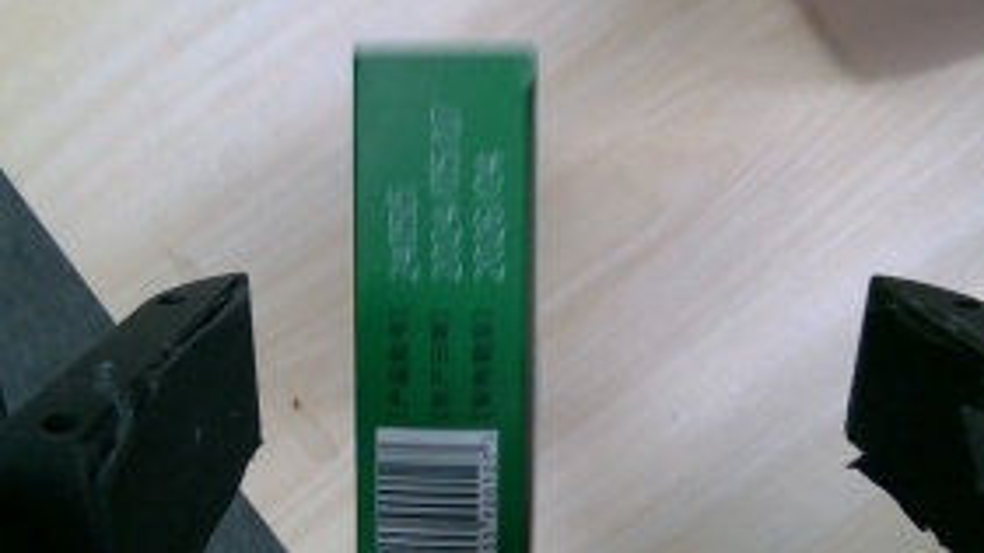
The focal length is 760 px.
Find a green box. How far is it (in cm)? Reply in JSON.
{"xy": [446, 99], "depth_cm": 11.5}
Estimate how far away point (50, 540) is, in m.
0.066
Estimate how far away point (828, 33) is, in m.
0.252
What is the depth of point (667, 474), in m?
0.264
